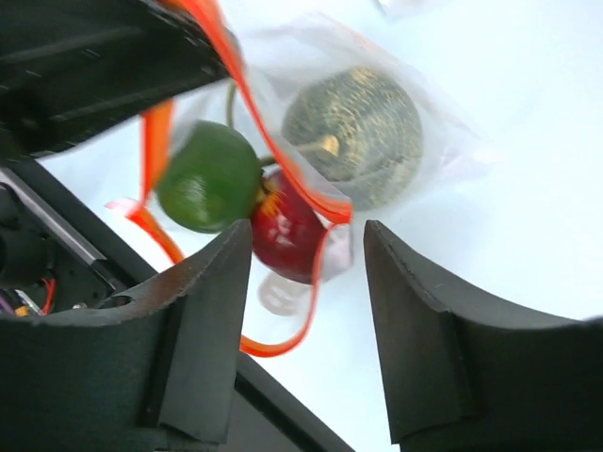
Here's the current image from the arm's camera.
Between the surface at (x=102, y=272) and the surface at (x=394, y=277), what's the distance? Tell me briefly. Somewhere around 38.7 centimeters.
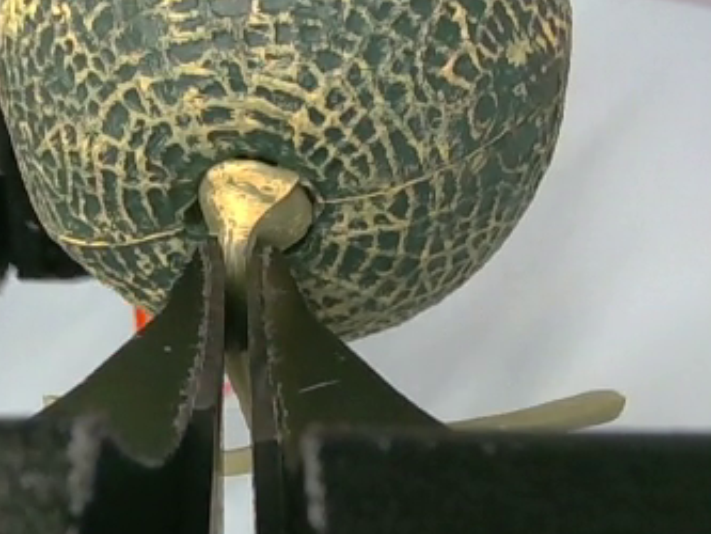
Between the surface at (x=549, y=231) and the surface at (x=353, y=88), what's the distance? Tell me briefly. Somewhere around 47.0 centimeters.
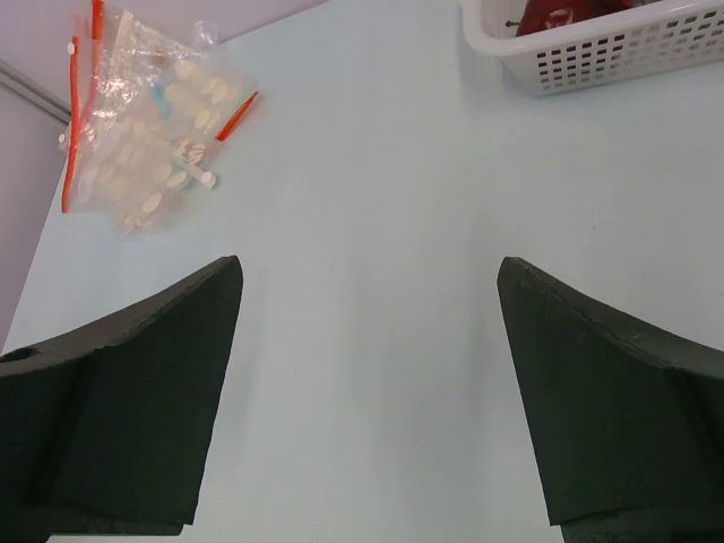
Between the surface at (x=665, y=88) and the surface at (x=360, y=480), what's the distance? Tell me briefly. Somewhere around 42.3 centimeters.
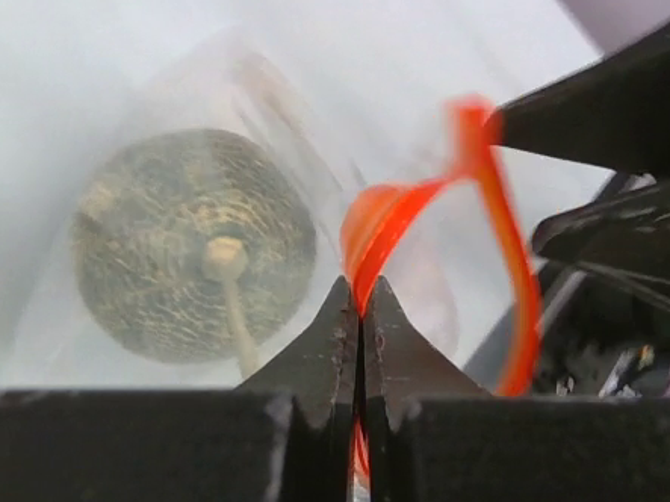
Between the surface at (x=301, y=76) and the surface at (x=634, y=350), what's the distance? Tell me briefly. Somewhere around 38.7 centimeters.
